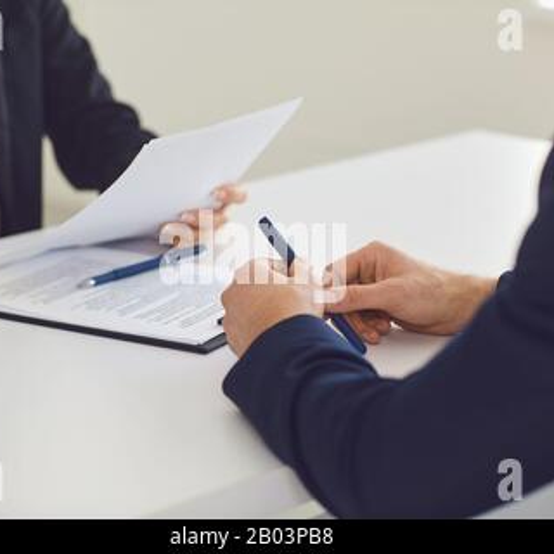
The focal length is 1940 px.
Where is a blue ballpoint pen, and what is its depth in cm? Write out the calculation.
Location: (289, 260)
Endpoints: (260, 220), (364, 352)
Apparent size = sqrt((364 - 260)^2 + (352 - 220)^2) = 168 px
True size: about 14.9 cm
Distance from the camera = focal length * true size / apparent size = 1940 * 14.9 / 168 = 172.1 cm
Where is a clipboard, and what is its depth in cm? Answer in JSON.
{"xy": [78, 328], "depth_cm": 172.3}
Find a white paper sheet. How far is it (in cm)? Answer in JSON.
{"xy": [101, 303], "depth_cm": 178.2}
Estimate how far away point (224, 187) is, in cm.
202.9
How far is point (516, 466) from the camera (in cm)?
136.6
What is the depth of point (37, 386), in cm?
160.6
